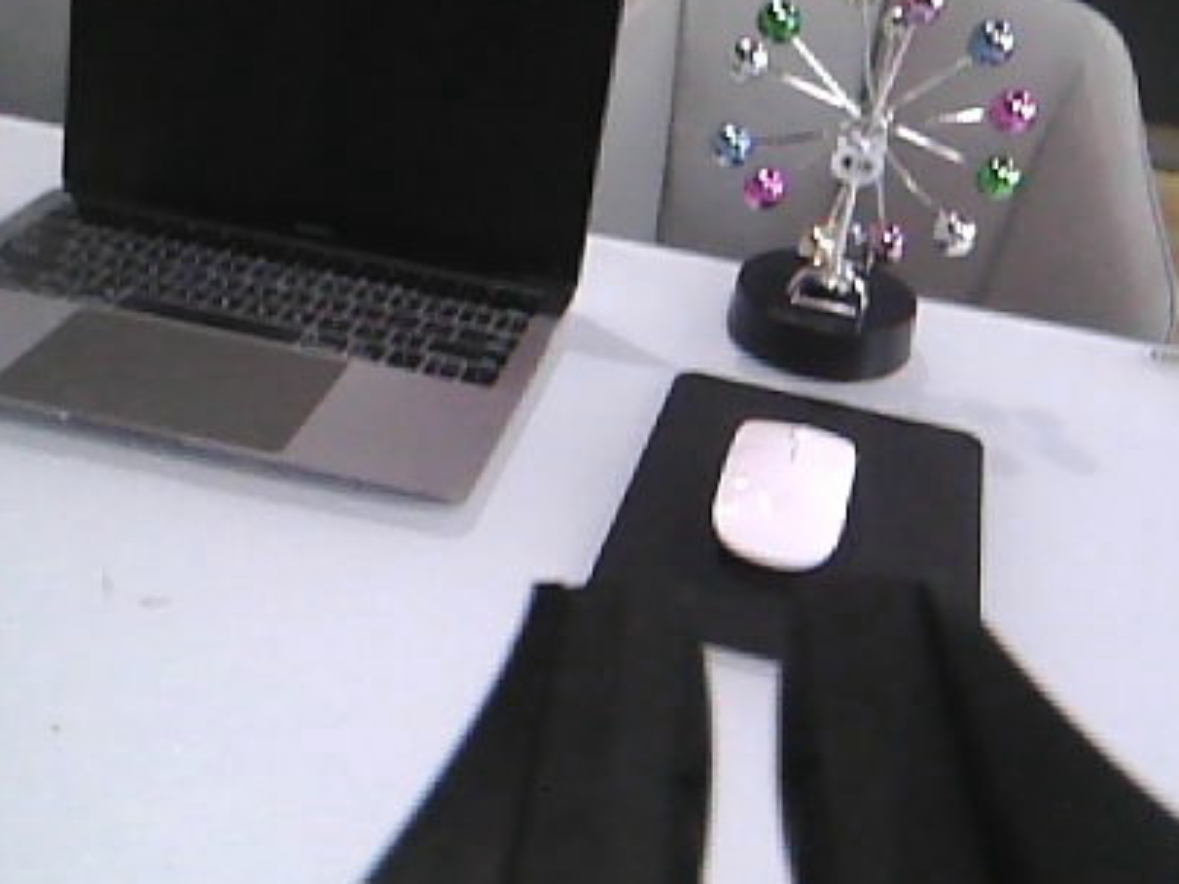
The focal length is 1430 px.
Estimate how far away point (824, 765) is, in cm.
9.5
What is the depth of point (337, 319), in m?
0.729
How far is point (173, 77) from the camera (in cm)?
79.0
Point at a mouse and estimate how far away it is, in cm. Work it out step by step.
Position in the image: (783, 494)
Opposite edges: (718, 479), (846, 510)
Span in pixels = √((846 − 718)² + (510 − 479)²) = 132 px
Real span ≈ 5.8 cm
Depth = focal length × real span / span in pixels = 1430 × 5.8 / 132 = 62.8 cm
